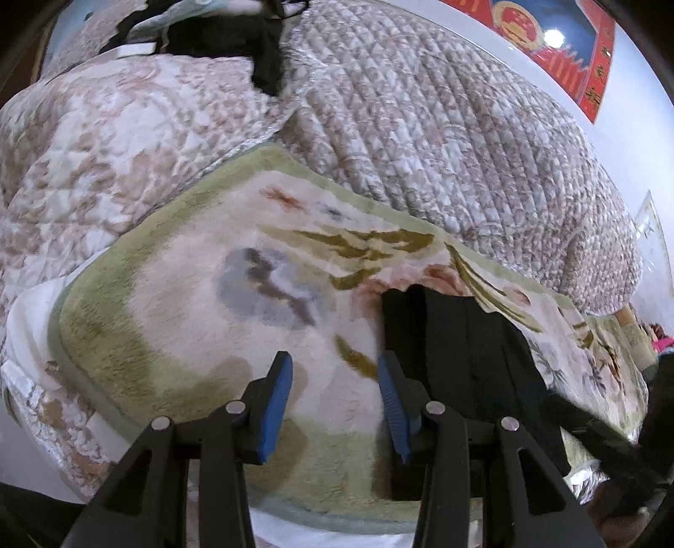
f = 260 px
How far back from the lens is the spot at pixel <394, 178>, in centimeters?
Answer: about 47.6 cm
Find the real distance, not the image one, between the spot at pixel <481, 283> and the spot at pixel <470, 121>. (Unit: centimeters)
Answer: about 34.9 cm
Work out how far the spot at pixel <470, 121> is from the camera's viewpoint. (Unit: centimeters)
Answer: about 40.9 cm
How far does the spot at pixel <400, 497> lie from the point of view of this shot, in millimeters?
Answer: about 118 mm
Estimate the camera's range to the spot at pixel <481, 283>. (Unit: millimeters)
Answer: about 405 mm
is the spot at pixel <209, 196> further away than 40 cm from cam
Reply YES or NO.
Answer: NO
